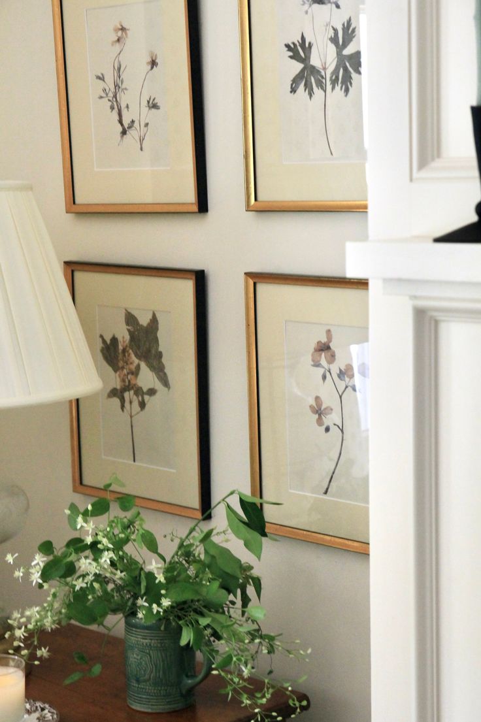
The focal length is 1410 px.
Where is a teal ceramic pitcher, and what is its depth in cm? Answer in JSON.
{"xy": [159, 667], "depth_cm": 197.3}
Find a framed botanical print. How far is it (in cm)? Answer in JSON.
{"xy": [310, 405], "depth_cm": 203.6}
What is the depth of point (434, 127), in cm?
149.0
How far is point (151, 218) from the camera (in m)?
2.232
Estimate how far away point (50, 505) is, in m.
2.500
